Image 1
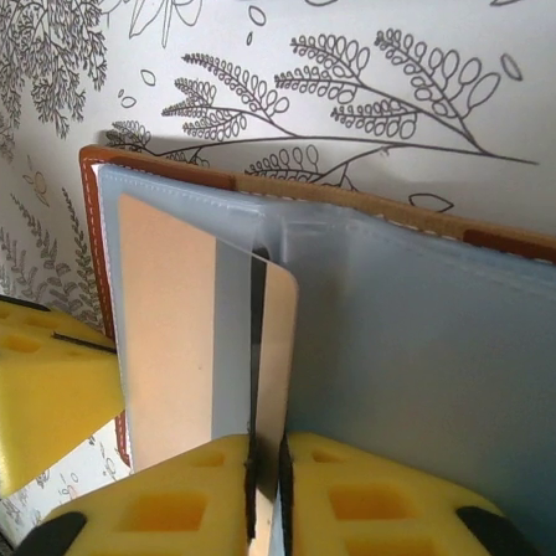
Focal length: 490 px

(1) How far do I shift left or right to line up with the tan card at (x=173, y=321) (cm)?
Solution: left 2.1 cm
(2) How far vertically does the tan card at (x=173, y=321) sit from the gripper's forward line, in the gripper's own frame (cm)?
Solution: up 1.5 cm
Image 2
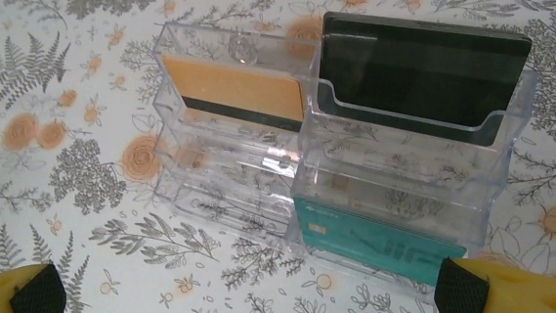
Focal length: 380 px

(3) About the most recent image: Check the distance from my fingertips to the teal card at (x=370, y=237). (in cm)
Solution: approximately 13.8 cm
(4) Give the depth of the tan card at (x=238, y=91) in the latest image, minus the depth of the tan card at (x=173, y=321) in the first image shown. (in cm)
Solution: 11.5 cm
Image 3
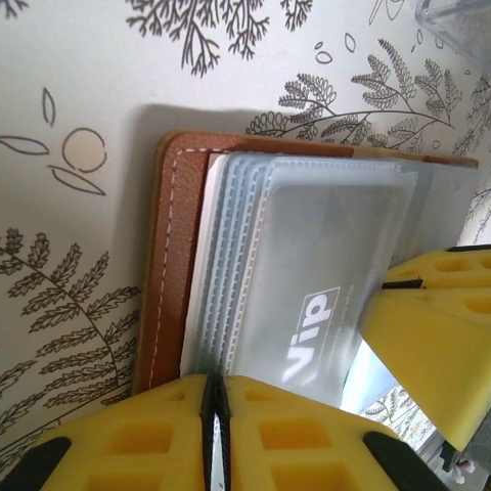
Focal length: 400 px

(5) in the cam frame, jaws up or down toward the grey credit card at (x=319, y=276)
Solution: up
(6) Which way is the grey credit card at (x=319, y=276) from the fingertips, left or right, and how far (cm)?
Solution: right 2.6 cm
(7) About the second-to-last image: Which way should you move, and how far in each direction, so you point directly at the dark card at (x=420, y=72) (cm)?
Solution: right 8.2 cm; up 2.2 cm
